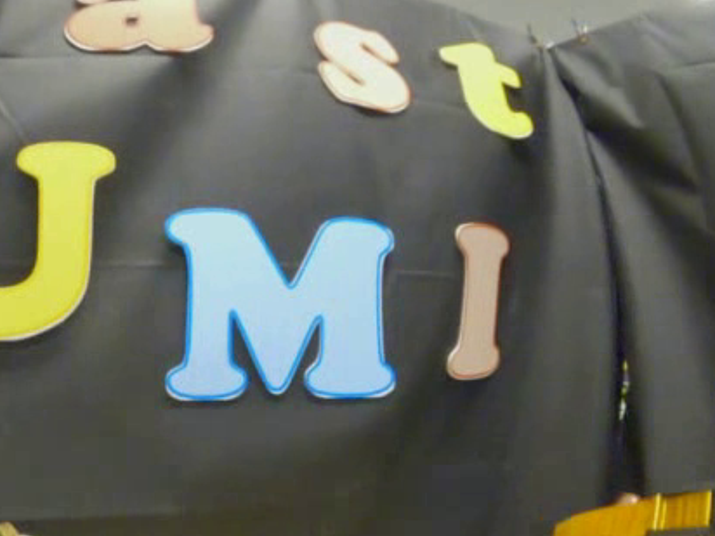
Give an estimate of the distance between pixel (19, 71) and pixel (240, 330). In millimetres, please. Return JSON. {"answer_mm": 598}
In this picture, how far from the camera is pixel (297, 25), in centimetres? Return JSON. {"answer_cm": 99.9}
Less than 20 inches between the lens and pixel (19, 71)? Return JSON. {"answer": false}
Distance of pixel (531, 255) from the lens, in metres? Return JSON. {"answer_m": 1.078}
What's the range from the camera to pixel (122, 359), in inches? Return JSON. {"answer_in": 28.5}
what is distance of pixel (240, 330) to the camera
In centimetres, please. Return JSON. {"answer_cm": 82.3}
